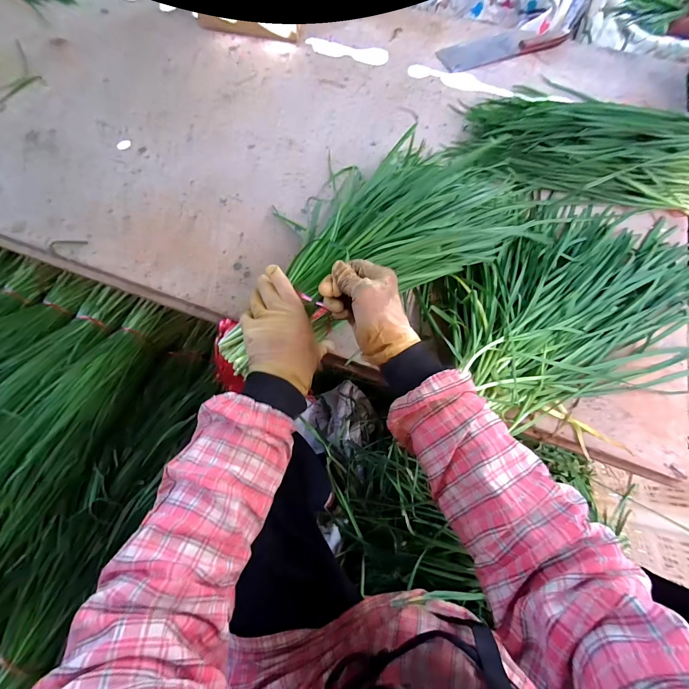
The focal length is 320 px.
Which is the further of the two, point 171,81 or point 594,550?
point 171,81

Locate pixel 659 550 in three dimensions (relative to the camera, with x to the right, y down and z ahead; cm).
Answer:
(55.9, 36.6, 56.4)

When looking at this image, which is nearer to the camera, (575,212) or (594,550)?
(594,550)

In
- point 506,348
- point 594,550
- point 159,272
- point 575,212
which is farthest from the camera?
point 575,212

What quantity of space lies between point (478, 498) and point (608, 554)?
87 mm

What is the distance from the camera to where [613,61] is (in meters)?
0.701

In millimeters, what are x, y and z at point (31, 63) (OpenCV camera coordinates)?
(-644, -579, 653)

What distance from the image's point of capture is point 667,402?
44.6 cm

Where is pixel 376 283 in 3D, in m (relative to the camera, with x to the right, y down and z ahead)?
(0.030, -0.058, 0.304)

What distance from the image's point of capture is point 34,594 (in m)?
0.456

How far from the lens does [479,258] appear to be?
453 millimetres

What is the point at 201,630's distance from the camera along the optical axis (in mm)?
231

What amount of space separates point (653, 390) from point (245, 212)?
0.682 m

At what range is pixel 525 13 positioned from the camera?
955mm

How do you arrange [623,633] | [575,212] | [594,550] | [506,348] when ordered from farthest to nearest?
1. [575,212]
2. [506,348]
3. [594,550]
4. [623,633]

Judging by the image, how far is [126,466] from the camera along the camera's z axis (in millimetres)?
526

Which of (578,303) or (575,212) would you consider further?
(575,212)

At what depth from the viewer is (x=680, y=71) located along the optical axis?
26.84 inches

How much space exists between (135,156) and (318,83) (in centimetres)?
39.1

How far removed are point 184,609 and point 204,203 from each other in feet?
1.807

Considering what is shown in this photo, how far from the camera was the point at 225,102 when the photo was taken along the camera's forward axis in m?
0.641

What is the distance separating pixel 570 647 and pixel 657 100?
0.965 m

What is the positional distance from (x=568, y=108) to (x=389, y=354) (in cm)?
57.2
